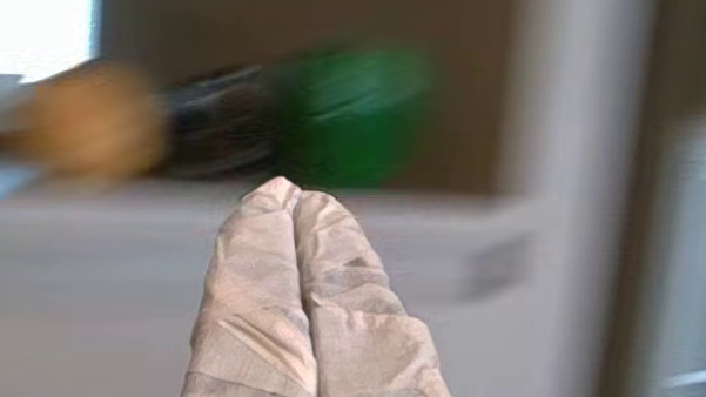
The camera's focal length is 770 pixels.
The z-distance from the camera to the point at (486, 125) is 0.438 meters.
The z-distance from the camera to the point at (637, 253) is 0.466 meters.
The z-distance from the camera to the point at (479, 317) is 0.442 meters.
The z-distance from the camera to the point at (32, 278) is 0.289 meters.
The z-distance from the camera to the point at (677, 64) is 0.444 meters.
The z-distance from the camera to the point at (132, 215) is 0.299 meters.
